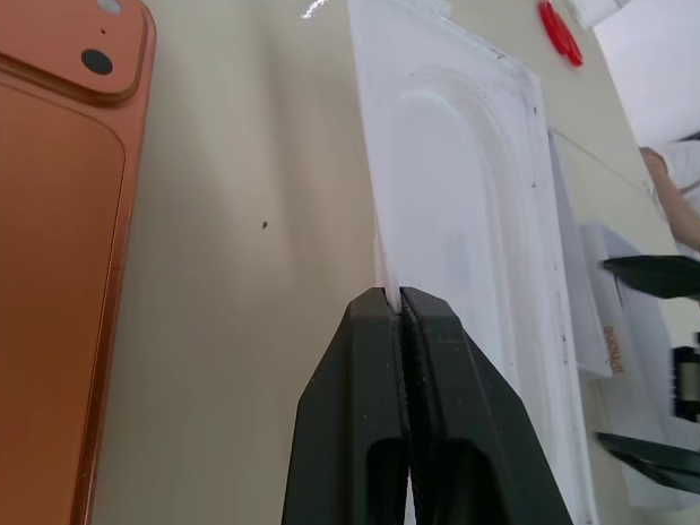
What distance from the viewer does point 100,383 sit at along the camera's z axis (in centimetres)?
9.0

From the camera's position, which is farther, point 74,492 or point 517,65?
point 517,65

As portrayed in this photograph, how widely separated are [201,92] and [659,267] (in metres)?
0.198

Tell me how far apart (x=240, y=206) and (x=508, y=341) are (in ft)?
0.328

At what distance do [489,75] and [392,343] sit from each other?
0.137 meters

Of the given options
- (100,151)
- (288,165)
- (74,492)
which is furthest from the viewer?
(288,165)

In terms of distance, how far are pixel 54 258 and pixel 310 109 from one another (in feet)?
0.348

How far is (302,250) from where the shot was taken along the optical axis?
14.4cm

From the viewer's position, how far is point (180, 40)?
0.139 m

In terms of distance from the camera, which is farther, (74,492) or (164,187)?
(164,187)

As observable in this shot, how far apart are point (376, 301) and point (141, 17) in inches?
4.13

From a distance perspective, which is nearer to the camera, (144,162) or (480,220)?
(144,162)

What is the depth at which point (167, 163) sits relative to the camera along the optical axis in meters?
0.122

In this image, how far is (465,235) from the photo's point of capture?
0.502 ft

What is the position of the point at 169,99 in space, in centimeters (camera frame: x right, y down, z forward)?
(-5.3, -4.8, 12.9)

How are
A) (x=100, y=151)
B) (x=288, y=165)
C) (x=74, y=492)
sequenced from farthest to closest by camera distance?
1. (x=288, y=165)
2. (x=100, y=151)
3. (x=74, y=492)

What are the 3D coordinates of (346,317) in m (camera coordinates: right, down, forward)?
(-0.001, 0.010, 0.080)

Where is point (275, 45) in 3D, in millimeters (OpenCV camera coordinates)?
(-28, -82, 168)

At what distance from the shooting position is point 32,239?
0.089m

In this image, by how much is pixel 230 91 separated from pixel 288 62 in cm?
3.4

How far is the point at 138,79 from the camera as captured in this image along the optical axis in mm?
117

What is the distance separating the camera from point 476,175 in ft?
0.534

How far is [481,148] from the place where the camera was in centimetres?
16.3
